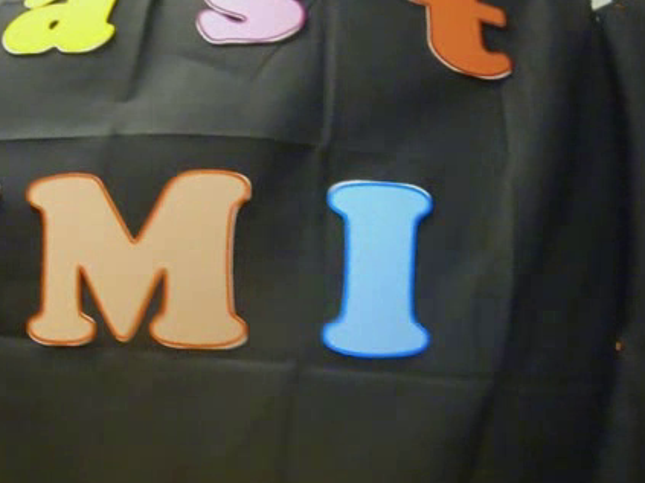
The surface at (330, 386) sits 28.2 in from the camera.
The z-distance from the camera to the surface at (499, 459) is 28.6 in.
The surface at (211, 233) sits 29.2 in from the camera.
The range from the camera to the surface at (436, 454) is 28.1 in.
